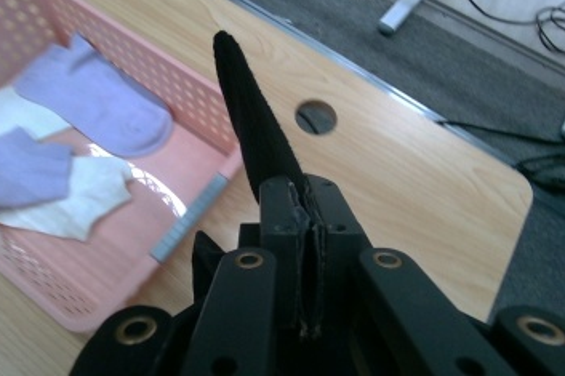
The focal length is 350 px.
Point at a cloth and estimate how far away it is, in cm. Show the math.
Location: (71, 82)
Opposite edges: (77, 127), (121, 72)
Size in the image = √((121 − 77)² + (127 − 72)²) = 70 px
Physical size ≈ 7.5 cm
Distance = focal length × physical size ÷ size in the image = 350 × 7.5 ÷ 70 = 37.5 cm
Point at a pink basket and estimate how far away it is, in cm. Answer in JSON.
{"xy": [80, 277], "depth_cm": 30.8}
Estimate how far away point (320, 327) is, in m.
0.08
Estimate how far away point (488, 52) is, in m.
1.31
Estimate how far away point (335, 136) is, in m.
0.39
